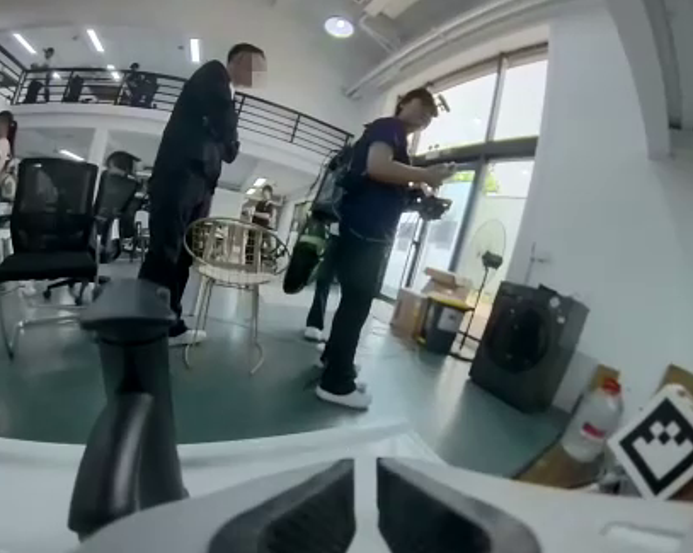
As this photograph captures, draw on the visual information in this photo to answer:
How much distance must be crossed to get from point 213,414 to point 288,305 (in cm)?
189.4

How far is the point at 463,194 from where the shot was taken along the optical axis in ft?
11.22

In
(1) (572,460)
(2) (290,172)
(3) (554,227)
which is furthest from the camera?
(2) (290,172)

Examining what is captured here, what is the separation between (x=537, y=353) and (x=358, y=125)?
19.895ft

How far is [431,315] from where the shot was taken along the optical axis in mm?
2338

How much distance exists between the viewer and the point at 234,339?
1536mm

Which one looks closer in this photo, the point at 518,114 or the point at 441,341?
the point at 441,341

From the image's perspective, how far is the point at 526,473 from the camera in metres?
0.87

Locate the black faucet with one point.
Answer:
(131,412)

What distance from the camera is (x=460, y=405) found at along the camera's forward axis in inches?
53.18

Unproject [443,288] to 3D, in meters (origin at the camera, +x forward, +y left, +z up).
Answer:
(2.848, -1.106, -0.113)

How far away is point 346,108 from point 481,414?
644.5 cm

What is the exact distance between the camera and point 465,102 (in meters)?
3.63

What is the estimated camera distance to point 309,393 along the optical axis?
3.778ft

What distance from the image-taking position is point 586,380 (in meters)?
1.44

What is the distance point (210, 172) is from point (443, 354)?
229.1cm

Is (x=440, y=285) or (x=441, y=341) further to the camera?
(x=440, y=285)

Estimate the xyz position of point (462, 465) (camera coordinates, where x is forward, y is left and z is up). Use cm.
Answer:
(83.6, -49.3, -77.8)
